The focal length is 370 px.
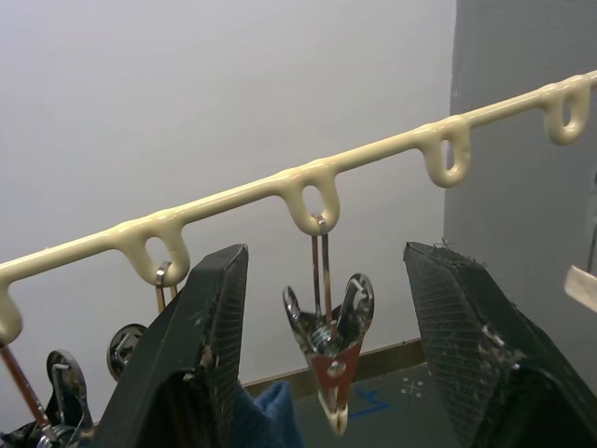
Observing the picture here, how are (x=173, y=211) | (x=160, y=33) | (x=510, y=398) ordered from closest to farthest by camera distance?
(x=510, y=398) < (x=173, y=211) < (x=160, y=33)

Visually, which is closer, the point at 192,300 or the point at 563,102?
the point at 192,300

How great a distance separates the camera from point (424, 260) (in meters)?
0.09

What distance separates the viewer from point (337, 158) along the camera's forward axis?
0.11 metres

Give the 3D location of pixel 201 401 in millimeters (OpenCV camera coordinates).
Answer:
(-15, 30, 60)

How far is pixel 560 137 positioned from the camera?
0.13 meters

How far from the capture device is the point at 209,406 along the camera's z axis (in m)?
0.06

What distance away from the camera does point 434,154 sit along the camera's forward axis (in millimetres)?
118

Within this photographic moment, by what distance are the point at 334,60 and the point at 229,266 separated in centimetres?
75.1

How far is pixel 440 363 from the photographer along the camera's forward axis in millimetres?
80

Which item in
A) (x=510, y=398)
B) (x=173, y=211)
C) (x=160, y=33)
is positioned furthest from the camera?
(x=160, y=33)

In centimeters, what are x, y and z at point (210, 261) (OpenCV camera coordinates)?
(-2.0, 1.0, 9.1)

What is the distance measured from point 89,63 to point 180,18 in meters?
0.18

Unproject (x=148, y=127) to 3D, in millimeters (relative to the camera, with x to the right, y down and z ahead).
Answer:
(-283, -180, 719)

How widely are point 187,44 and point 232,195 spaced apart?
68.2cm

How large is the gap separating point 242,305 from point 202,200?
3.3 centimetres

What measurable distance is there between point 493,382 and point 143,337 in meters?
0.06

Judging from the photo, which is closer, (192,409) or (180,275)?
(192,409)

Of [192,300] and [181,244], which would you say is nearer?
[192,300]

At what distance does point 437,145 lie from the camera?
0.383 ft

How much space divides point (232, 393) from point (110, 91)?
0.74 metres

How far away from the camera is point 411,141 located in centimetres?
11.5

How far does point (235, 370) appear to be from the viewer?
0.265 feet
